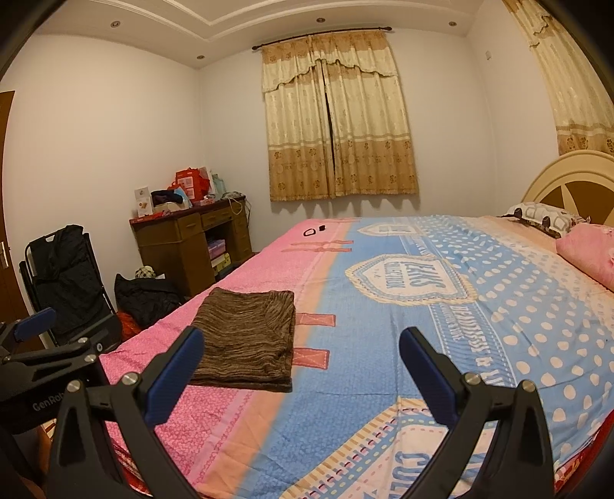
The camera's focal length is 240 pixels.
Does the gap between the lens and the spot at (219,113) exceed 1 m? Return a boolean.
True
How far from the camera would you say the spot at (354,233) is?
Approximately 1.1 m.
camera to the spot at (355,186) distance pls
Approximately 2.2 m.
